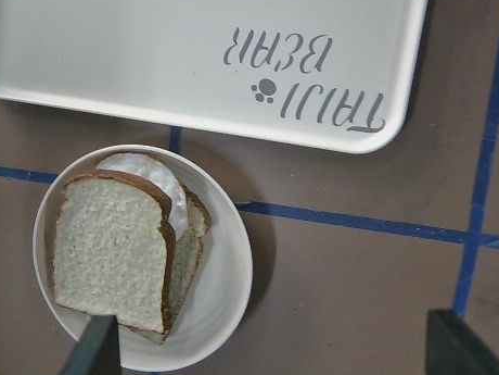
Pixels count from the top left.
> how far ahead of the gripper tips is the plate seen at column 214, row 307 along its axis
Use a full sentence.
Projected onto the approach axis, the distance from the fingertips to the plate seen at column 214, row 307 comes to 26.7 cm.
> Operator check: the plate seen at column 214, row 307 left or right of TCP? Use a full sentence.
To line up with the plate seen at column 214, row 307, the gripper must shift left.
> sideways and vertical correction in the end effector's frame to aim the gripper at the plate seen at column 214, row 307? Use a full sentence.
The in-plane displacement from the gripper axis to the plate seen at column 214, row 307 amounts to 2.8 cm to the left and 11.6 cm down.
